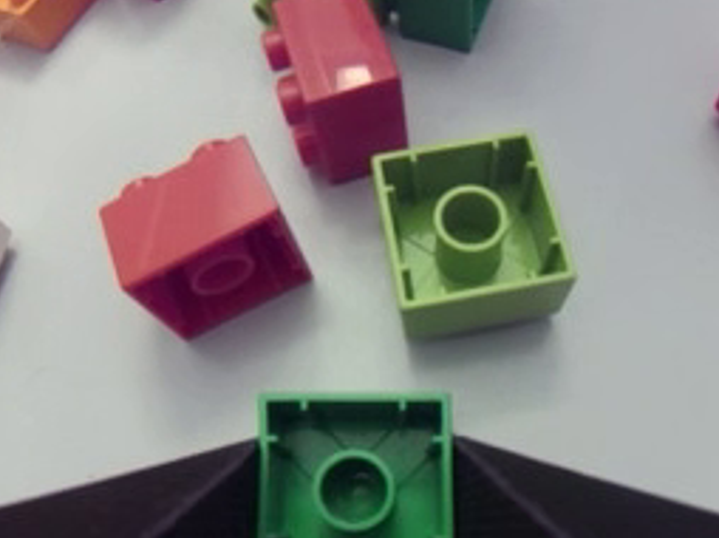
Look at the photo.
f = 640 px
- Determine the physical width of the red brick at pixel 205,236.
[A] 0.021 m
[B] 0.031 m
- B
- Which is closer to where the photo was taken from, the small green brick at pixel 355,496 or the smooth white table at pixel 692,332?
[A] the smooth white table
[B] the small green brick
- B
